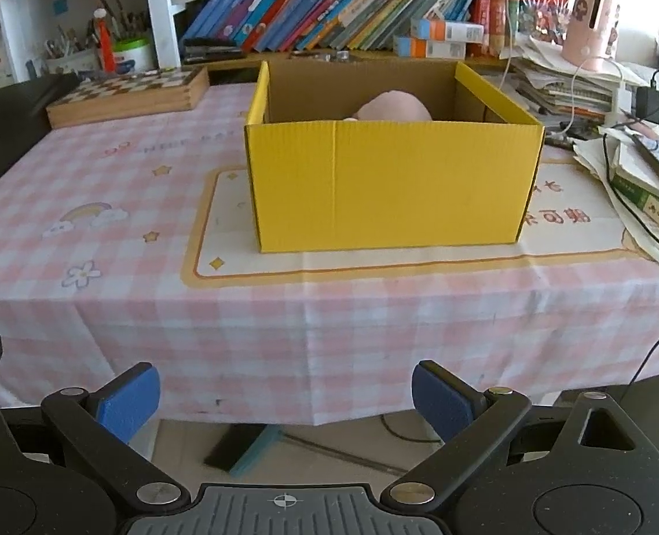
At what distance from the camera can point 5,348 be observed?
36.6 centimetres

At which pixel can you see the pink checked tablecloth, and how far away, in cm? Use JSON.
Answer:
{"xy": [66, 232], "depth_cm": 40.0}

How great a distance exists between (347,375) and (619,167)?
15.76 inches

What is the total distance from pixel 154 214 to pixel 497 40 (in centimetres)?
79.6

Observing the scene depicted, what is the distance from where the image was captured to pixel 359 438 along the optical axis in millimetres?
1021

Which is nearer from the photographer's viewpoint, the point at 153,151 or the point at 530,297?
the point at 530,297

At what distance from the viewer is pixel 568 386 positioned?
1.439ft

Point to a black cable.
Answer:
(641, 222)

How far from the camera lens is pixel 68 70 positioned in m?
0.827

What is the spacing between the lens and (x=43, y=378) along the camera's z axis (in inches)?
15.77

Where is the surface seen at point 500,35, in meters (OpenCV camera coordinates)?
(0.384, -0.499, 0.792)

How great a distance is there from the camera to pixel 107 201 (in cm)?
44.7

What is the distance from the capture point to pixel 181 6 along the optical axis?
734mm

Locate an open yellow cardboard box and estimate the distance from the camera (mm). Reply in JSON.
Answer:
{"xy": [392, 182], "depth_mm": 331}

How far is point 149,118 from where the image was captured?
646 mm

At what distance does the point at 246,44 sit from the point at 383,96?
0.500 m

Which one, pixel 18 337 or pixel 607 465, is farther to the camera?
pixel 18 337

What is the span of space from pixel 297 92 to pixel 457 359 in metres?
0.344

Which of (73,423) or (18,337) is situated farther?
(18,337)

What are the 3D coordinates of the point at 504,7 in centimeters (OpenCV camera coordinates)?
(39.6, -55.8, 76.5)
